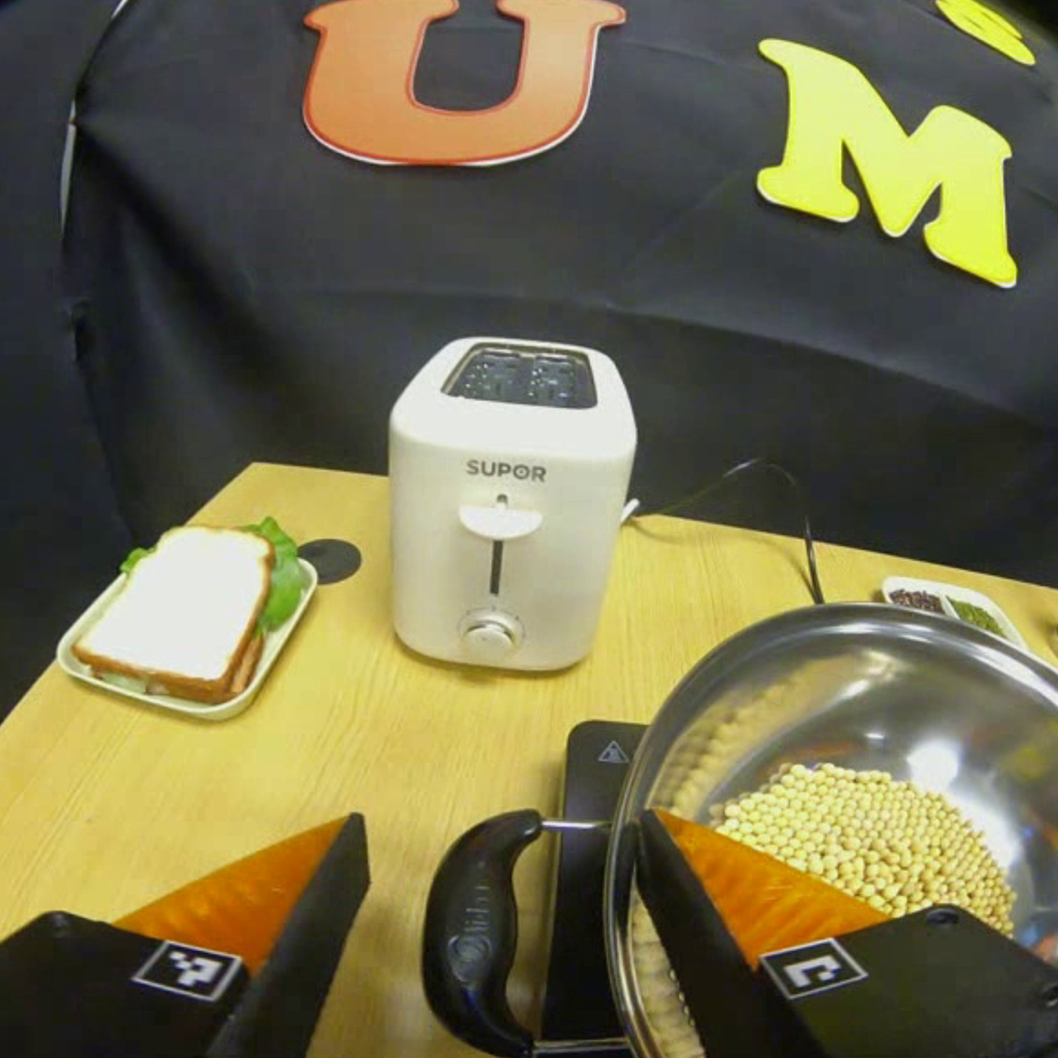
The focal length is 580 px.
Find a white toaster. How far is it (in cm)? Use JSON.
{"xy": [514, 439], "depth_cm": 24.1}
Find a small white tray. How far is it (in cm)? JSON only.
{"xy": [279, 634], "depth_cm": 32.4}
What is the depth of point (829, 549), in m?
0.495
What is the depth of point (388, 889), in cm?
21.4
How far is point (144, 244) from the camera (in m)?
0.399
